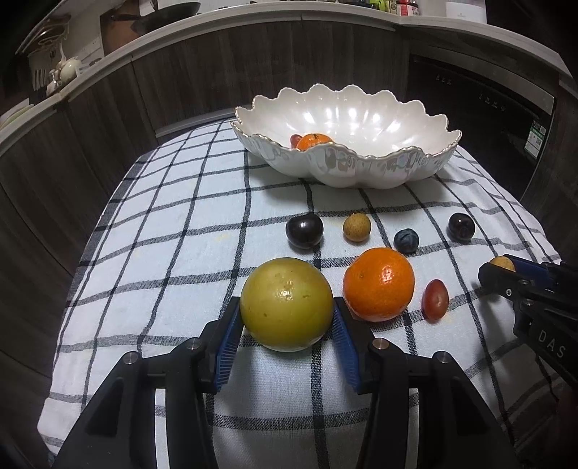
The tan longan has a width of 2.3 centimetres.
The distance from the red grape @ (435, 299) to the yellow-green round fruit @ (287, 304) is 10.2 centimetres.
